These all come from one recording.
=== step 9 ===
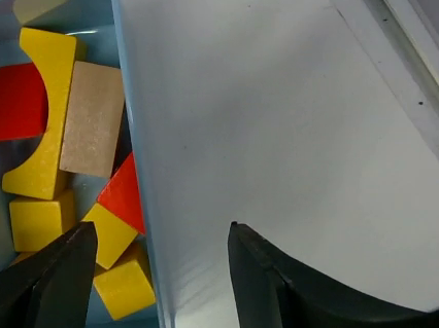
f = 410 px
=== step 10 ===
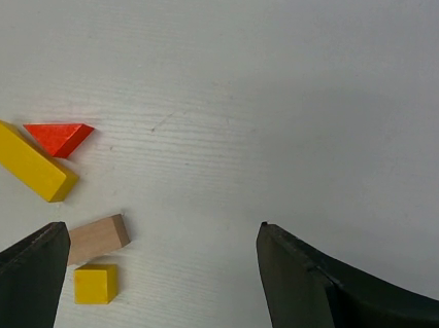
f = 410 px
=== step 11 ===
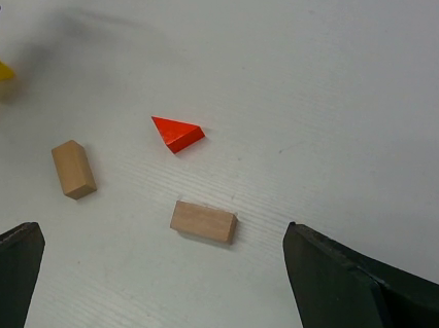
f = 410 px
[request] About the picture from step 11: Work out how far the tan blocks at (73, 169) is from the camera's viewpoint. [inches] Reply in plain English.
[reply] It's roughly 15.0 inches from the lens.
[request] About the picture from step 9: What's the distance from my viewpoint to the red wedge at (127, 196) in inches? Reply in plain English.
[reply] Roughly 7.4 inches.
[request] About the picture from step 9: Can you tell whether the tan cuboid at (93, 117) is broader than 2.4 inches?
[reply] No
